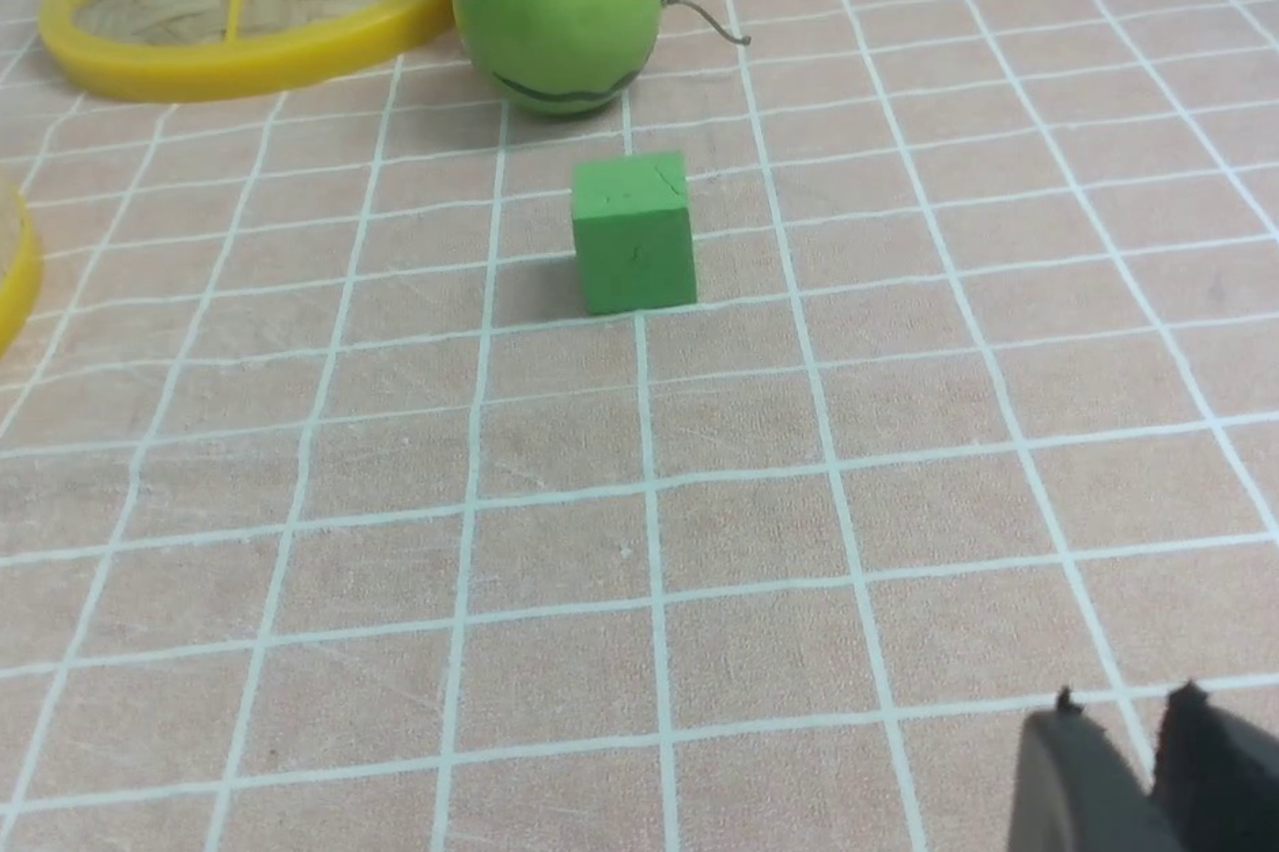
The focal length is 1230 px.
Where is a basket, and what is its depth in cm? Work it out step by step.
Position in the image: (159, 48)
Edge pixels: (45, 47), (416, 47)
Apparent size = 416 - 45 = 371 px
Actual size: about 17.0 cm
Depth = focal length * actual size / apparent size = 1230 * 17.0 / 371 = 56.4 cm
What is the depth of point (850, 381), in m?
0.349
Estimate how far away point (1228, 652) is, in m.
0.270
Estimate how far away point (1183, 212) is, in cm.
39.1
